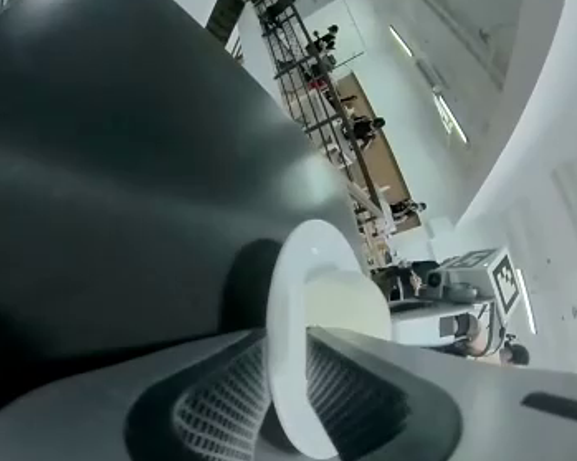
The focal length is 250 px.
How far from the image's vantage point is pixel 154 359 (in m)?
0.082

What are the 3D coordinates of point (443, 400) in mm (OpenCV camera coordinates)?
(40, 45, 53)

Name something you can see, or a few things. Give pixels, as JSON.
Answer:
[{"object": "plate", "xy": [313, 289]}]

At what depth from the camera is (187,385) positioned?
0.069 m

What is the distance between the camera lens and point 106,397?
0.182 ft

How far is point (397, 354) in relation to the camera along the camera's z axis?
0.081 meters

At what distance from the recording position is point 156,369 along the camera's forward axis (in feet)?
0.245

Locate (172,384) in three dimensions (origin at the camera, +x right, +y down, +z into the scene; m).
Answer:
(-0.036, 0.049, 0.069)

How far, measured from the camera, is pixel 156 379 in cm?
6.9

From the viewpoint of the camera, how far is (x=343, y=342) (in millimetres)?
99

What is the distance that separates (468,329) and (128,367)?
0.916 feet

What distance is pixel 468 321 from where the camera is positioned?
214mm
